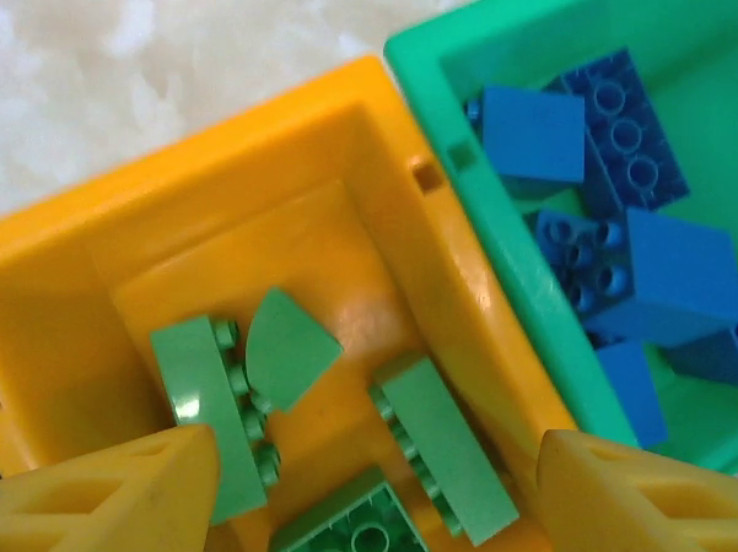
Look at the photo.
Does the orange bin at (x=316, y=195) need to move down or up in the image so that it reaches the small green lego at (x=206, y=385)? Answer in JSON. Answer: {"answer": "down"}
Is the tool center point of the end effector to the left of the orange bin at (x=316, y=195)? Answer in JSON. Answer: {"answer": false}
would the gripper's fingertips end up beyond the small green lego at (x=206, y=385) after going 39 millimeters forward? Answer in JSON. Answer: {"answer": false}
Looking at this image, if the gripper moves 53 millimeters forward, will the fingertips stop short of the orange bin at (x=316, y=195)? Answer in JSON. Answer: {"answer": true}
So, is the small green lego at (x=206, y=385) currently left of my fingers? Answer in JSON. Answer: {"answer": true}
